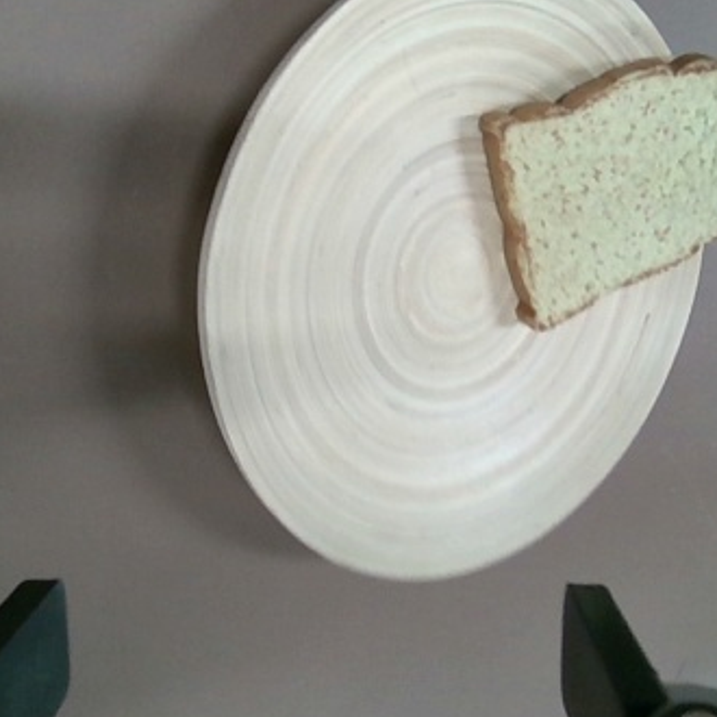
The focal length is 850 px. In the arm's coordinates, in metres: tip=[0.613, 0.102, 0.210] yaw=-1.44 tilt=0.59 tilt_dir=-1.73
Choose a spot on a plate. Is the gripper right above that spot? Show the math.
Plate: pixel (383, 326)
Spot straight below the gripper: (58, 364)
Error right in the image: about 0.152 m
Error up in the image: about -0.007 m, ignoring height (the point only appears above the landing spot because of the viewpoint)
Image right, in the arm's axes = (cos(yaw), sin(yaw)) = (cos(-1.44), sin(-1.44)) = (0.130, -0.991)
Image up, in the arm's axes = (-sin(yaw), cos(yaw)) = (0.991, 0.130)
Move = error right * image right + error up * image up = 0.152 * (0.130, -0.991) + (-0.007) * (0.991, 0.130) = (0.013, -0.152) m
Goal = tip + move = (0.613, 0.102) + (0.013, -0.152) = (0.626, -0.050) m
Distance to move = sqrt(0.013^2 + (-0.152)^2) = 0.153 m
Lined up (within 0.02 m)? 0.153 >= 0.02, so no
